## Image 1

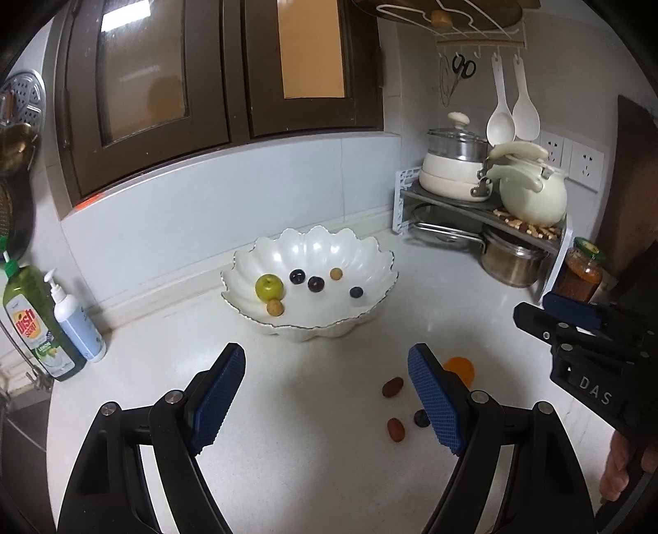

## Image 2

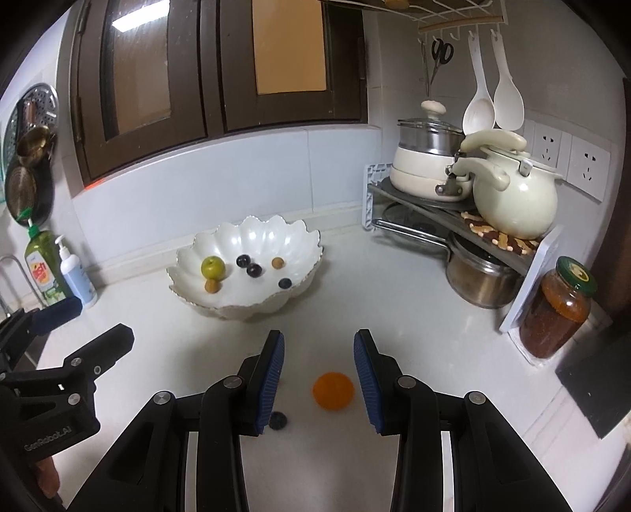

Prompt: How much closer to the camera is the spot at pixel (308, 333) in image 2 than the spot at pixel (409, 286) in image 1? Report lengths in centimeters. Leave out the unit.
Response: 10.7

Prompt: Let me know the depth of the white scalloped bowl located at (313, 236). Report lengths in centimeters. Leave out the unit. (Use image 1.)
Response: 51.6

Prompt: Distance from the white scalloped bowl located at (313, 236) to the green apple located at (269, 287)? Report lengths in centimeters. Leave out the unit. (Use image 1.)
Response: 16.7

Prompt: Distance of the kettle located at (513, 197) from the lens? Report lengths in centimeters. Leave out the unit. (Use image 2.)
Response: 25.0

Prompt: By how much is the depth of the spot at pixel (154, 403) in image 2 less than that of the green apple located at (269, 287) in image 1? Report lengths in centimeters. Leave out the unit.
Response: 33.9

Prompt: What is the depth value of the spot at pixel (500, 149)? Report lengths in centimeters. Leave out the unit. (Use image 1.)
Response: 35.5

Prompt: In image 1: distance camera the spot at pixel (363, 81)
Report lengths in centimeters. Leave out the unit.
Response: 48.9

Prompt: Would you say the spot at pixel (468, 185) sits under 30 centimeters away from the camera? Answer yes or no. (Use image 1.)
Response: No.

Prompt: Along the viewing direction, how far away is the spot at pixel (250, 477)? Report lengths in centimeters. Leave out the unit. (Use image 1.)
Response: 19.9

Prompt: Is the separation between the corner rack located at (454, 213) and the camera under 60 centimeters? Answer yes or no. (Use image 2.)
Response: Yes.

